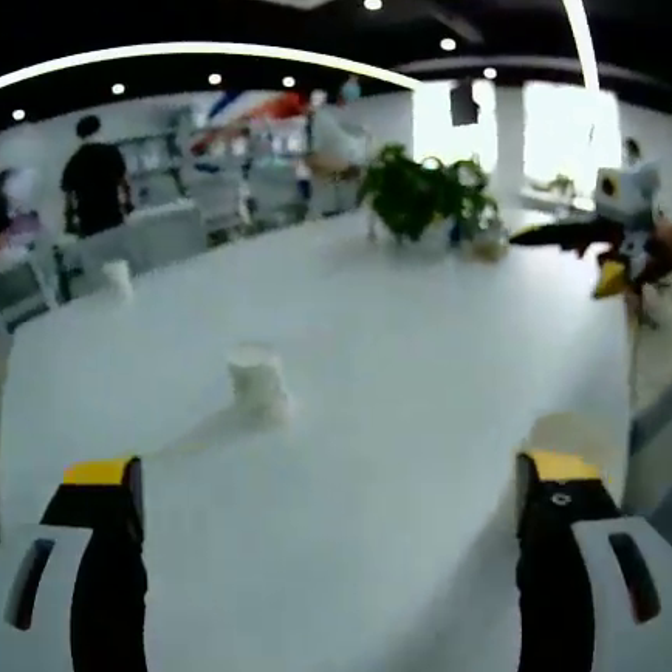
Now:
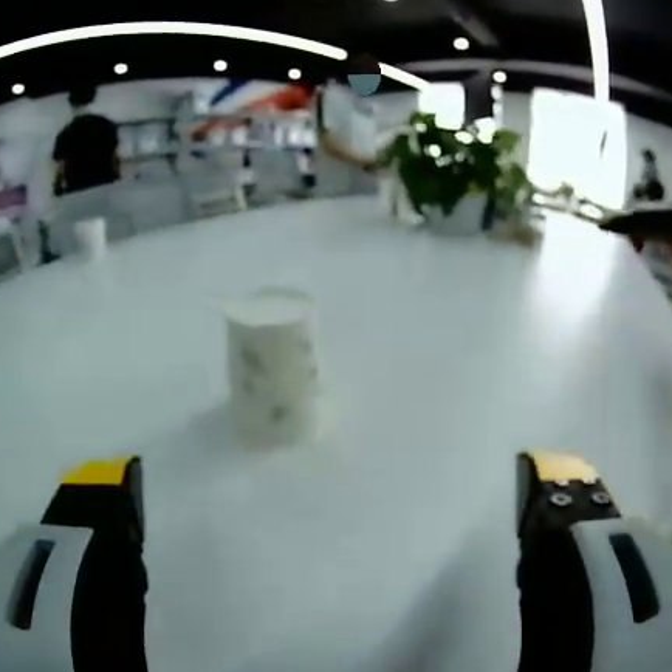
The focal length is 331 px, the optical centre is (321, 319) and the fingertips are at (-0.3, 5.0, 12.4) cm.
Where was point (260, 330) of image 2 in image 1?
[247, 369]
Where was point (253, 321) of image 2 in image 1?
[242, 363]
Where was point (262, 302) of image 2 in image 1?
[249, 352]
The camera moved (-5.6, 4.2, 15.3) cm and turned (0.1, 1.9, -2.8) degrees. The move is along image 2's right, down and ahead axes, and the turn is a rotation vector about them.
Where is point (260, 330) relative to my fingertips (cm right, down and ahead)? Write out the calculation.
Same point in image 1: (247, 369)
Lens distortion: too large to triangulate
Estimated depth ≈ 17.0 cm
Right of the camera = (x − centre x) × depth / focal length = (260 − 321) × 17.0 / 331 = -3.1 cm
Down from the camera = (y − centre y) × depth / focal length = (330 − 319) × 17.0 / 331 = 0.6 cm
From the fingertips = (right, down, depth) − fingertips = (-3.1, 0.6, 17.0) − (-0.3, 5.0, 12.4) = (-2.8, -4.4, 4.6) cm
Between the fingers? no
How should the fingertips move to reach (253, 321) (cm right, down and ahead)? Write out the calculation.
Same point in image 1: (242, 363)
Lens distortion: too large to triangulate
Estimated depth ≈ 17.1 cm
Right of the camera = (x − centre x) × depth / focal length = (253 − 321) × 17.1 / 331 = -3.5 cm
Down from the camera = (y − centre y) × depth / focal length = (321 − 319) × 17.1 / 331 = 0.1 cm
From the fingertips = (right, down, depth) − fingertips = (-3.5, 0.1, 17.1) − (-0.3, 5.0, 12.4) = (-3.2, -4.9, 4.7) cm
Between the fingers? no
